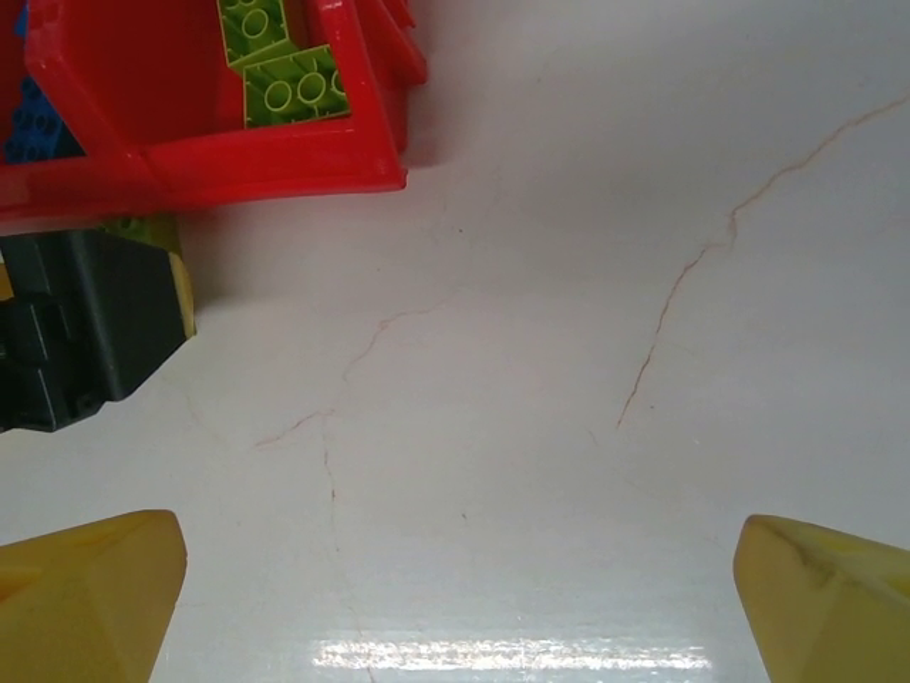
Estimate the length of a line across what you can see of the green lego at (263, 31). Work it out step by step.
True size: about 3.5 cm
Endpoints: (224, 37), (304, 26)
Size in pixels = sqrt((304 - 224)^2 + (37 - 26)^2) = 81 px
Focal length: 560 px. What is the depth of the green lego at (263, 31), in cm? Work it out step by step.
Distance from the camera = focal length * true size / size in pixels = 560 * 3.5 / 81 = 24.2 cm
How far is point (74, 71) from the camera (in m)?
0.20
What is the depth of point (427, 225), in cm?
23.5
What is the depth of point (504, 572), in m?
0.21
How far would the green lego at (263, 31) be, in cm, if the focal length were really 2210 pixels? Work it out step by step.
Distance from the camera = focal length * true size / size in pixels = 2210 * 3.5 / 81 = 95.5 cm
